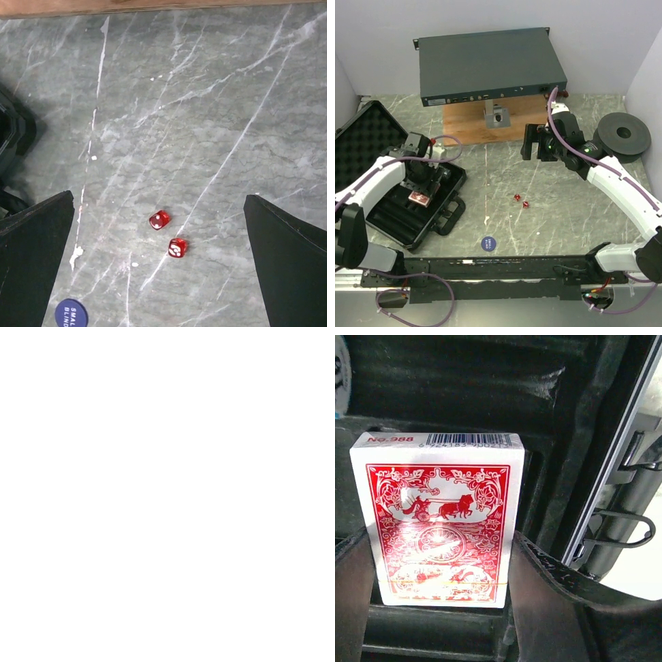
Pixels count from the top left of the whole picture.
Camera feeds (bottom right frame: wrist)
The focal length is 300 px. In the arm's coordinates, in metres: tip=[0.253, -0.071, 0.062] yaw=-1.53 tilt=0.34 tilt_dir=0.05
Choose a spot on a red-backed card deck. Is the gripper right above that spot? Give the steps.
Red-backed card deck: at (438, 526)
Where the gripper would land: (444, 534)
Offset right in the picture ≈ -0.001 m
Offset up in the picture ≈ 0.018 m
Picture right, in the arm's axes = (cos(yaw), sin(yaw)) = (cos(-1.53), sin(-1.53)) = (0.041, -0.999)
Picture up, in the arm's axes = (-sin(yaw), cos(yaw)) = (0.999, 0.041)
Move = offset right × picture right + offset up × picture up = -0.001 × (0.041, -0.999) + 0.018 × (0.999, 0.041) = (0.018, 0.002) m
Target = tip + move = (0.253, -0.071) + (0.018, 0.002) = (0.271, -0.069) m
Length of the move = √(0.018² + 0.002²) = 0.018 m
Lined up (within 0.02 m)? 0.018 < 0.02, so yes
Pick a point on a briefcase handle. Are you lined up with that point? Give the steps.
Briefcase handle: at (625, 519)
Where the gripper would land: (444, 534)
Offset right in the picture ≈ 0.113 m
Offset up in the picture ≈ -0.014 m, ignoring height (the point only appears above the landing spot because of the viewpoint)
Picture right, in the arm's axes = (cos(yaw), sin(yaw)) = (cos(-1.53), sin(-1.53)) = (0.041, -0.999)
Picture up, in the arm's axes = (-sin(yaw), cos(yaw)) = (0.999, 0.041)
Move = offset right × picture right + offset up × picture up = 0.113 × (0.041, -0.999) + (-0.014) × (0.999, 0.041) = (-0.009, -0.113) m
Target = tip + move = (0.253, -0.071) + (-0.009, -0.113) = (0.244, -0.184) m
Length of the move = √((-0.009)² + (-0.113)²) = 0.113 m
Lined up (within 0.02 m)? 0.113 ≥ 0.02, so no
